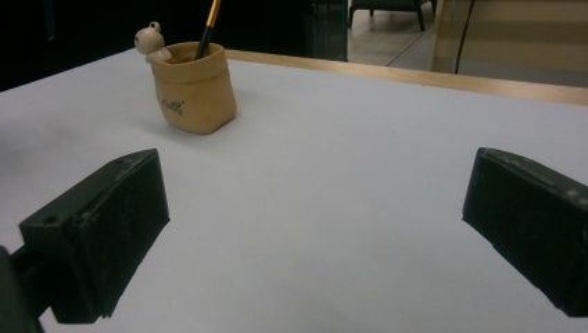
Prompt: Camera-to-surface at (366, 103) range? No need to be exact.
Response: 34cm.

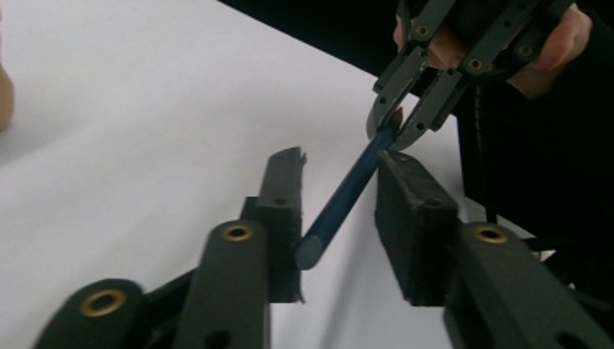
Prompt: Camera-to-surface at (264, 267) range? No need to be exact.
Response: 6cm.

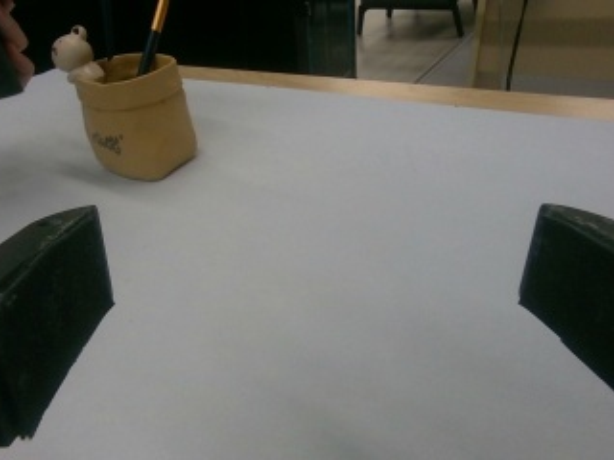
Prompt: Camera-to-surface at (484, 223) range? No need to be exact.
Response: 24cm.

